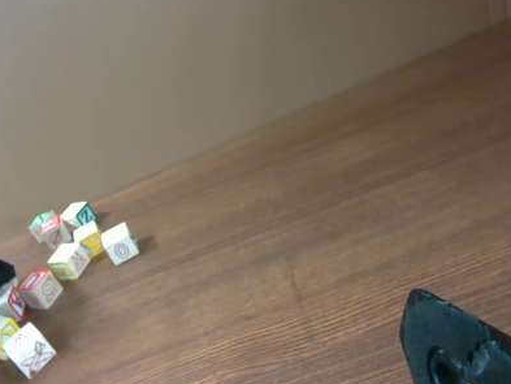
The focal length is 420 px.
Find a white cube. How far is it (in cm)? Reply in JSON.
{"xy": [120, 245], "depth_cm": 46.3}
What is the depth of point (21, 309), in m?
0.452
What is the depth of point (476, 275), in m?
0.281
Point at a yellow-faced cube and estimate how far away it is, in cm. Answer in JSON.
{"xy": [89, 233], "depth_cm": 49.7}
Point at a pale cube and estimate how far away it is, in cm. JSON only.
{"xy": [68, 260], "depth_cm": 47.2}
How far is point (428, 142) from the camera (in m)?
0.430
